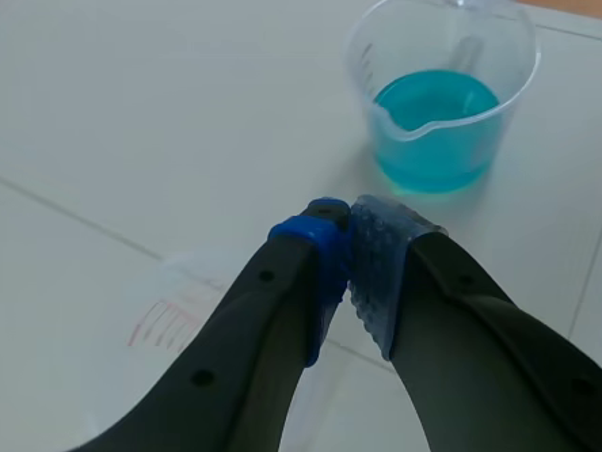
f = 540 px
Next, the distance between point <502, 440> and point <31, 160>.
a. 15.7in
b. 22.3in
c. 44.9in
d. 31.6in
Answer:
a
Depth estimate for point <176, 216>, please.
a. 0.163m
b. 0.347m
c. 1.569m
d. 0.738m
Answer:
b
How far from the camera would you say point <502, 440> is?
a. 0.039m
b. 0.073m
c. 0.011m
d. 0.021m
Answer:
b
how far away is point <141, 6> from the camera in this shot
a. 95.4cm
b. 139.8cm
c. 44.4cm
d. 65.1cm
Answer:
c
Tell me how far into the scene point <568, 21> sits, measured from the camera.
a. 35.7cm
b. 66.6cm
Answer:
a
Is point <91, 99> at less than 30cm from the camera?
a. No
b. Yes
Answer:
a
